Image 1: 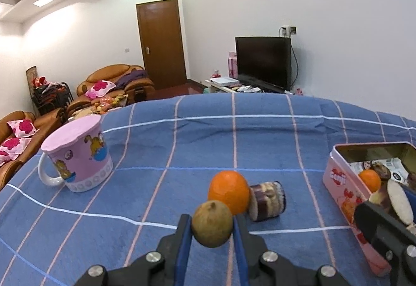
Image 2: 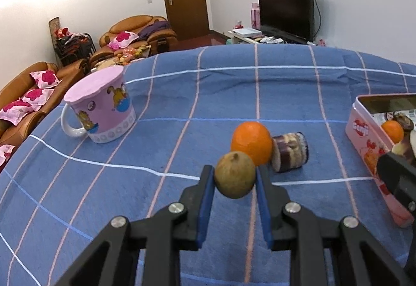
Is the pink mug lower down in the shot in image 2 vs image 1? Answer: No
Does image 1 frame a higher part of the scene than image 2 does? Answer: Yes
